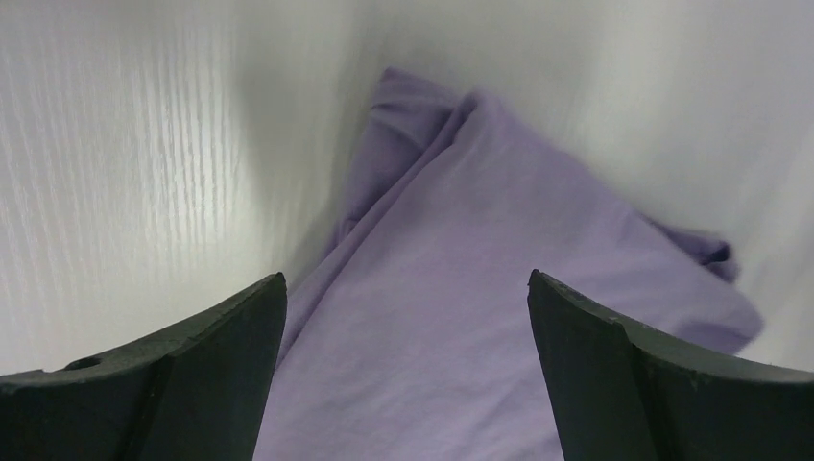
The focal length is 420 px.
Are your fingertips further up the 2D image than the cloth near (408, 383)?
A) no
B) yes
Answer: B) yes
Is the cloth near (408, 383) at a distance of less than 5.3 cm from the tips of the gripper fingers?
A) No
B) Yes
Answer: A) No
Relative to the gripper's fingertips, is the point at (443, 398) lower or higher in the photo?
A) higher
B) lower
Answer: B) lower
